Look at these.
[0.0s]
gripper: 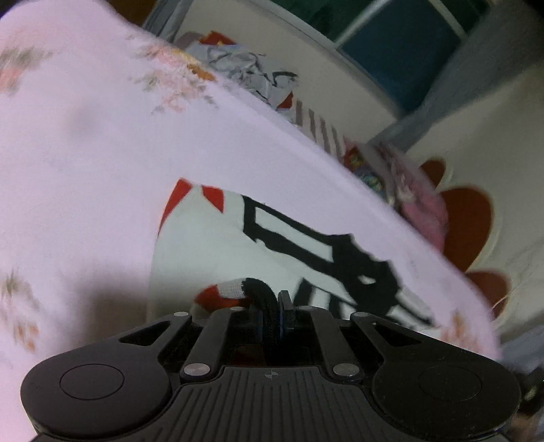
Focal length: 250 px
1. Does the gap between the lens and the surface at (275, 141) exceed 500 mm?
no
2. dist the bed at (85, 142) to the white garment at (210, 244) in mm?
roughly 140 mm
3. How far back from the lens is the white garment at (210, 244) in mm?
It's about 186 mm away.
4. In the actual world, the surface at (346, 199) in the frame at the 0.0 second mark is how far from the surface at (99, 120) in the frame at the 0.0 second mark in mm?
That's roughly 362 mm.
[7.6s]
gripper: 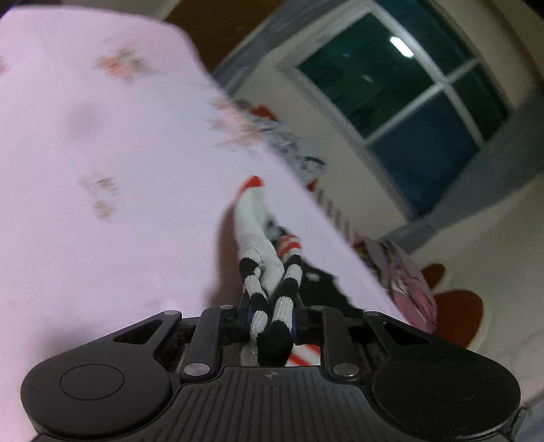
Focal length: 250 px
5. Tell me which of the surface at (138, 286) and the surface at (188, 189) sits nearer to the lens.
The surface at (138, 286) is nearer.
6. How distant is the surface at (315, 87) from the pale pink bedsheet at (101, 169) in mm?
~1902 mm
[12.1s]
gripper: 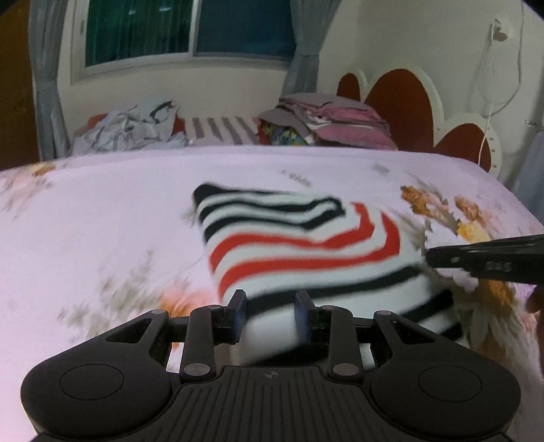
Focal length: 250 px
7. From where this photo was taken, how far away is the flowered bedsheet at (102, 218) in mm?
I'd say 296 mm.
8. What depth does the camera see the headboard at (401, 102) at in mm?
I'd estimate 1220 mm.
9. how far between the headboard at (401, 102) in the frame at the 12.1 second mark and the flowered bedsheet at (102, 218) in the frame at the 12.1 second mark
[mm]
Estimated: 1571 mm.
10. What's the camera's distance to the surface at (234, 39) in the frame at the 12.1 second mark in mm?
Roughly 1437 mm.
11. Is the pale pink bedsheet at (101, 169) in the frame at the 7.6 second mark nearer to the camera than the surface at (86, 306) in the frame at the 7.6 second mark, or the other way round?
The surface at (86, 306) in the frame at the 7.6 second mark, it seems.
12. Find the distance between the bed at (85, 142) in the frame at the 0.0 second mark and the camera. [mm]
Close to 157 mm.
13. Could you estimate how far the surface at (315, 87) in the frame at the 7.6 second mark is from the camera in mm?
1675 mm from the camera.
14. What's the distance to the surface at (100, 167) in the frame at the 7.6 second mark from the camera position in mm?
167 mm or so.
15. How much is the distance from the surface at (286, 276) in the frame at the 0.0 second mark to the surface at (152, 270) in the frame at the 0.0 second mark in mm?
My estimate is 114 mm.
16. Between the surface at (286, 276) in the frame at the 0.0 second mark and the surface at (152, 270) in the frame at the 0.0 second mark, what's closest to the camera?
The surface at (152, 270) in the frame at the 0.0 second mark sits closer.
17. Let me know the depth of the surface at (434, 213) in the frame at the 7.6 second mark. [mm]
1731 mm.
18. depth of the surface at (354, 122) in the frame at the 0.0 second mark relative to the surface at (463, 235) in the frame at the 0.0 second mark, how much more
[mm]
Around 476 mm, I think.
